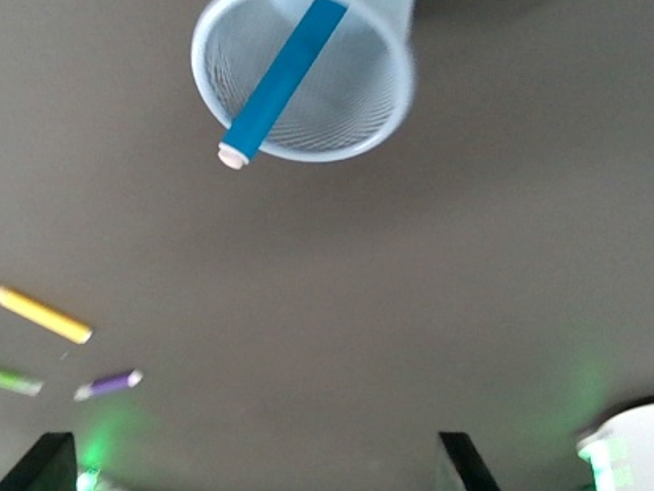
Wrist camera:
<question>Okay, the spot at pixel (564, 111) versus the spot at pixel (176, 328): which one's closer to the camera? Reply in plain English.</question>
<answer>The spot at pixel (564, 111) is closest.</answer>
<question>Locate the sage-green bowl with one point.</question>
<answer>I can't answer that: there isn't a sage-green bowl in the photo.</answer>
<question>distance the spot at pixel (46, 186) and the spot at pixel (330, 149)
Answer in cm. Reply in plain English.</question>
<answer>It's about 30.4 centimeters.</answer>
